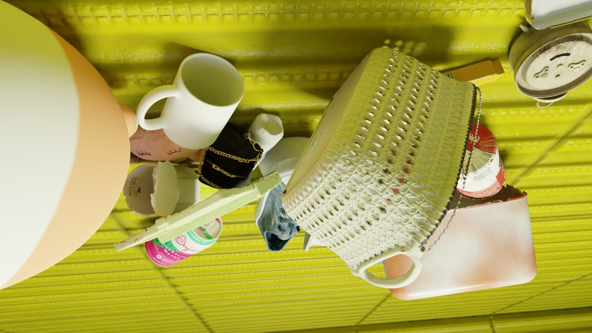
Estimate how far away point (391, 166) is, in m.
0.402
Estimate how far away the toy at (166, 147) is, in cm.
59.2
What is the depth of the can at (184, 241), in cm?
84.1
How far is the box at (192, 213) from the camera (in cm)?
53.6
